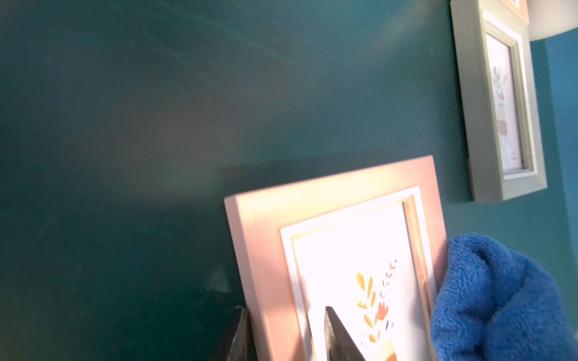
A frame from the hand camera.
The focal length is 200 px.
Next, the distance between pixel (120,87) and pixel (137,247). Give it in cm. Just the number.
6.1

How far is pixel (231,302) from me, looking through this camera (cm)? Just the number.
9.6

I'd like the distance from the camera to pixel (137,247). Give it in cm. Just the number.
8.1

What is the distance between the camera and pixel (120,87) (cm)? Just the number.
8.2

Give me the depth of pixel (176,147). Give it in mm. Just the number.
90

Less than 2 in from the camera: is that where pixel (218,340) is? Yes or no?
No.

